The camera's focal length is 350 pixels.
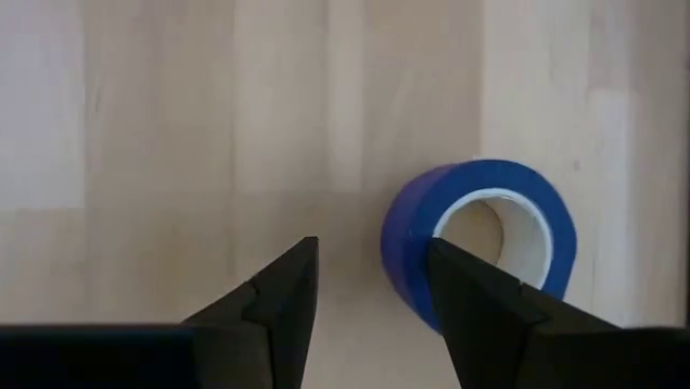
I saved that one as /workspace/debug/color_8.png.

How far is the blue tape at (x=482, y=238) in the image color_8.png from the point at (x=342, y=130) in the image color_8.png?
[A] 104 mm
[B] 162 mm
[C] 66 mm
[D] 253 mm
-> C
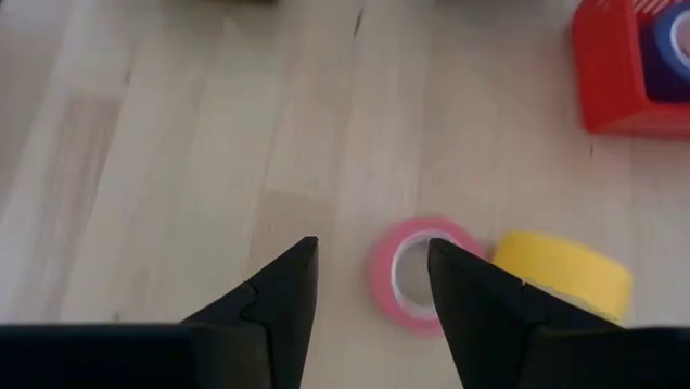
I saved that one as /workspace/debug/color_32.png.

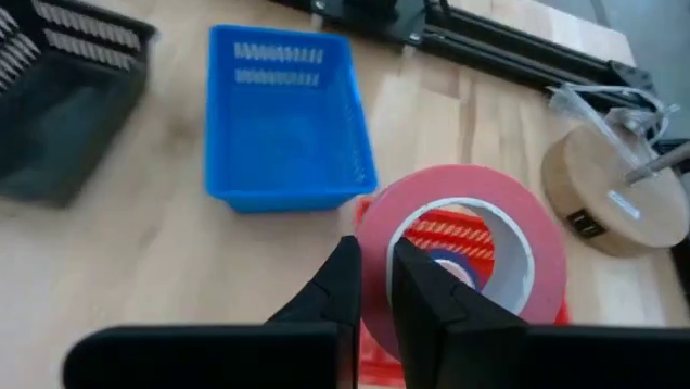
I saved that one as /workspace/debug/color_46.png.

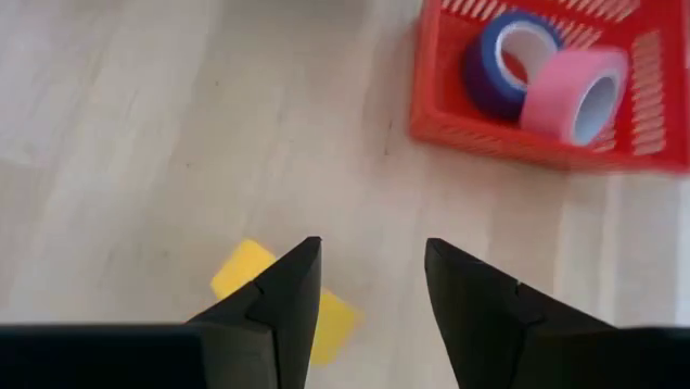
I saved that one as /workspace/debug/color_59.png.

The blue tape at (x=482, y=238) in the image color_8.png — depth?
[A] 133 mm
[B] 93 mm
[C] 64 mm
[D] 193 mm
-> A
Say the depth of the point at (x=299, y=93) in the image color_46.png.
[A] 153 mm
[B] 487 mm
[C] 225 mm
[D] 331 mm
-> D
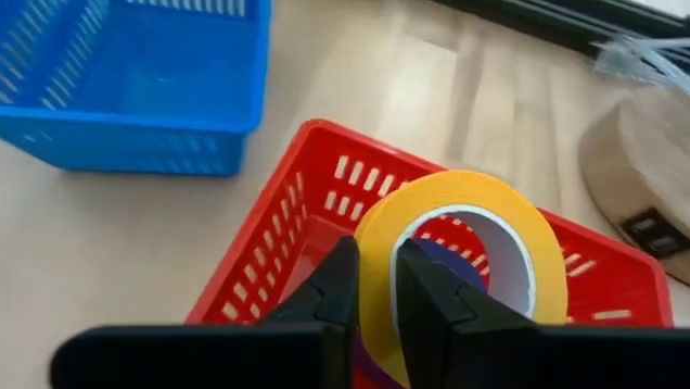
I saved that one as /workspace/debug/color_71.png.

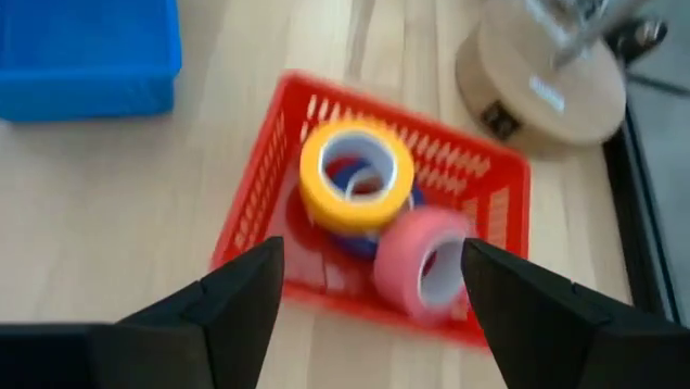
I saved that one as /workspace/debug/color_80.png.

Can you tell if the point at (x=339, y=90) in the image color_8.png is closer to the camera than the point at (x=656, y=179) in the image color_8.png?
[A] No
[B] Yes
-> B
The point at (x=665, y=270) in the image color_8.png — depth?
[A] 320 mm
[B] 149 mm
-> B
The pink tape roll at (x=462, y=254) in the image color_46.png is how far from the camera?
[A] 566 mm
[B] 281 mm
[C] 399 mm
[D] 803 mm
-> B
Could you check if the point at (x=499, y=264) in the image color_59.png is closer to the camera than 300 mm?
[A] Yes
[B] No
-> A
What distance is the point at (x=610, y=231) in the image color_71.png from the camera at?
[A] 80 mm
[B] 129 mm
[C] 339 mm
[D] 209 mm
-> D
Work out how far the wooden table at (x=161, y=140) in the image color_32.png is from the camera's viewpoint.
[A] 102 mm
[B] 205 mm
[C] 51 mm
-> B
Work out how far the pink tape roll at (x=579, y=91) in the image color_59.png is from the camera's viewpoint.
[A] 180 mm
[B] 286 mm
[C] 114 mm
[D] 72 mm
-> A
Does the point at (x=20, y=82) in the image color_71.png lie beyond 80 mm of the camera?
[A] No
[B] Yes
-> B
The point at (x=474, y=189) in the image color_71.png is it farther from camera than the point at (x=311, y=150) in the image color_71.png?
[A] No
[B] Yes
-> A
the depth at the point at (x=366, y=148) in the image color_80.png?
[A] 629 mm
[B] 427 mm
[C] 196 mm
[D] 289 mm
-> C
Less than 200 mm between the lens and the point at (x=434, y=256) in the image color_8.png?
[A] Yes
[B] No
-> A
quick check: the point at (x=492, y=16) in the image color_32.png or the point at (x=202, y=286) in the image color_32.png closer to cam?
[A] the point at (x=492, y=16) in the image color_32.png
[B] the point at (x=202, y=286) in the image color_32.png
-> B
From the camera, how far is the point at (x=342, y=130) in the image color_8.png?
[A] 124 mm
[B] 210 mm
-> A
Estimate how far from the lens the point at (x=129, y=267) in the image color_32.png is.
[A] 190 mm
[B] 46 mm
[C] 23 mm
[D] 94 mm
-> A
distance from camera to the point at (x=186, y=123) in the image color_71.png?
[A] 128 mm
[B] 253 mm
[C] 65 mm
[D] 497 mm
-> A
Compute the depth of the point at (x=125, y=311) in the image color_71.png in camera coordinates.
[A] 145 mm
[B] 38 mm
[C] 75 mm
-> A
